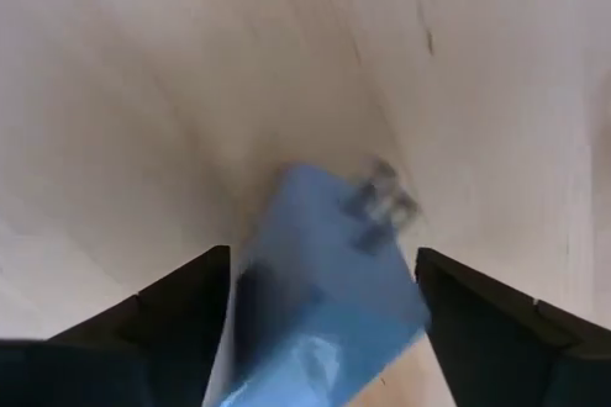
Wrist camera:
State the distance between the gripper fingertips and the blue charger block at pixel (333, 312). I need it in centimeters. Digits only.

3.3

